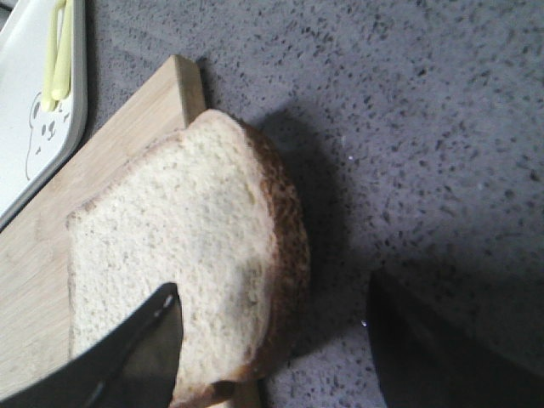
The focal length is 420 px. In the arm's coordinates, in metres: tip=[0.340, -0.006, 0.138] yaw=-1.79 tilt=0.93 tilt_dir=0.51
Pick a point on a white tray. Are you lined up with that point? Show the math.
White tray: at (38, 139)
Going straight down, the gripper lands at: (351, 309)
Error right in the image ~ -0.308 m
Error up in the image ~ 0.156 m
Image right, in the arm's axes = (cos(yaw), sin(yaw)) = (cos(-1.79), sin(-1.79)) = (-0.217, -0.976)
Image up, in the arm's axes = (-sin(yaw), cos(yaw)) = (0.976, -0.217)
Move = error right * image right + error up * image up = -0.308 * (-0.217, -0.976) + 0.156 * (0.976, -0.217) = (0.219, 0.267) m
Goal = tip + move = (0.340, -0.006) + (0.219, 0.267) = (0.559, 0.261) m
Distance to move = sqrt(0.219**2 + 0.267**2) = 0.345 m
Lined up (within 0.02 m)? 0.345 >= 0.02, so no
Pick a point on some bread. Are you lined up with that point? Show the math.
Bread: at (201, 214)
Going straight down, the gripper lands at: (351, 309)
Error right in the image ~ -0.039 m
Error up in the image ~ 0.034 m
Image right, in the arm's axes = (cos(yaw), sin(yaw)) = (cos(-1.79), sin(-1.79)) = (-0.217, -0.976)
Image up, in the arm's axes = (-sin(yaw), cos(yaw)) = (0.976, -0.217)
Move = error right * image right + error up * image up = -0.039 * (-0.217, -0.976) + 0.034 * (0.976, -0.217) = (0.042, 0.031) m
Goal = tip + move = (0.340, -0.006) + (0.042, 0.031) = (0.382, 0.025) m
Distance to move = sqrt(0.042**2 + 0.031**2) = 0.052 m
Lined up (within 0.02 m)? 0.052 >= 0.02, so no
